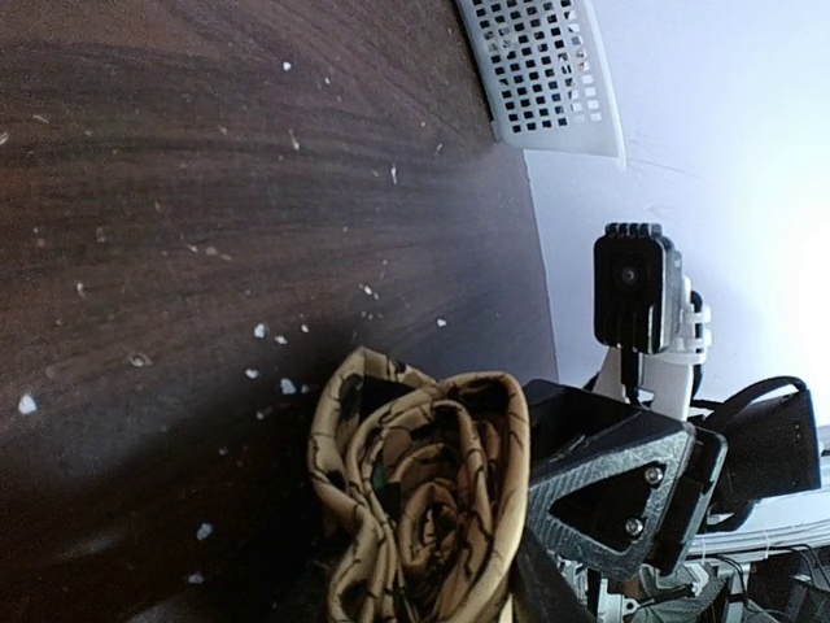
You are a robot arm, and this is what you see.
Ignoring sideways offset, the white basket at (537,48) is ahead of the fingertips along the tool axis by 29.0 cm.
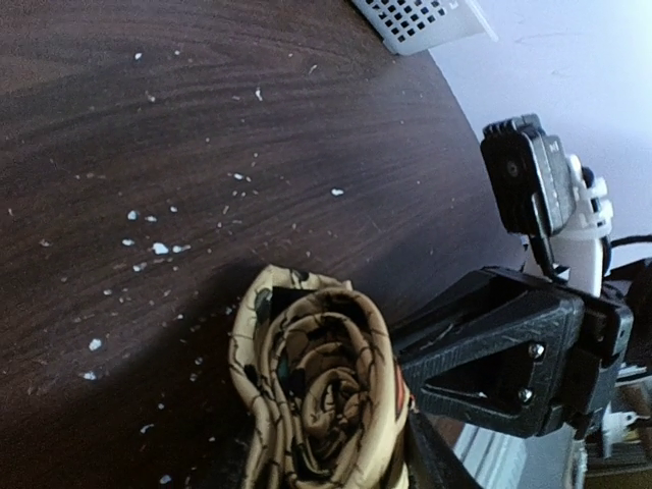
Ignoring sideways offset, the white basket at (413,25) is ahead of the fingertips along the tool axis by 29.1 cm.
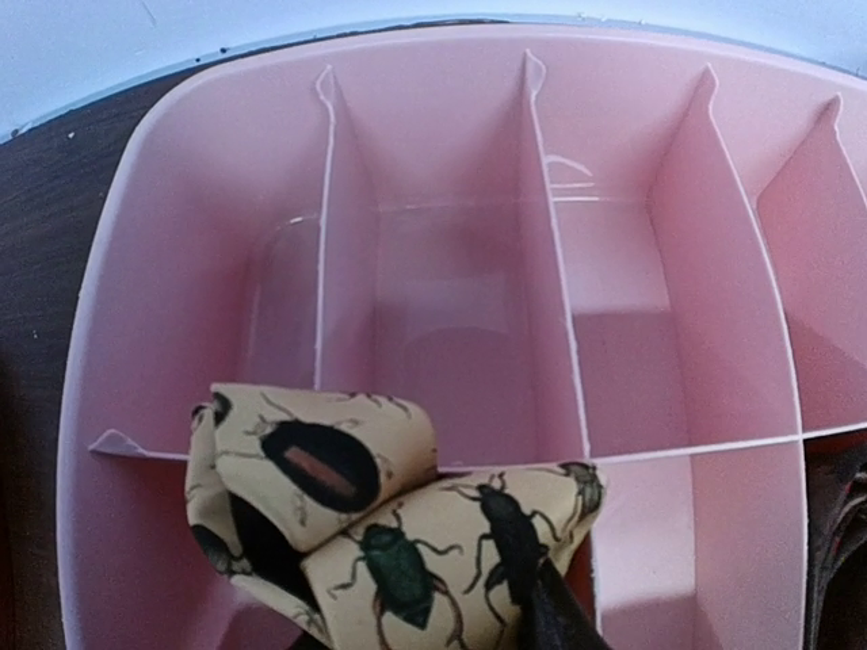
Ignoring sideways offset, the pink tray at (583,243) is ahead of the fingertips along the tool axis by 11.8 cm.
